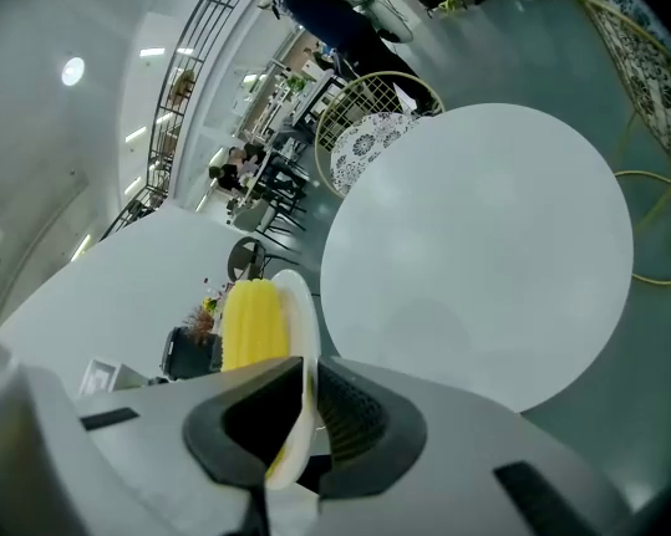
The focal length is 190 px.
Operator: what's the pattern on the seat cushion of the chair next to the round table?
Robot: Dark floral print on white
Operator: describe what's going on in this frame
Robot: A gripper with dark fingers is holding a white plate or dish, with a yellow corn-like item beside it, near a round white table. Wire-frame chairs with patterned cushions sit around the table on a grey-green floor. Farther back there are people, more tables and chairs, and a railing along an upper level.
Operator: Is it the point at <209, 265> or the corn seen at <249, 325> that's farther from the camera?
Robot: point at <209, 265>
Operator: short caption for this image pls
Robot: Gripper holding a white dish by a round table
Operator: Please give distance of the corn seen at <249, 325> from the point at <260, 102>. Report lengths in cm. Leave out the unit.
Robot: 508.6
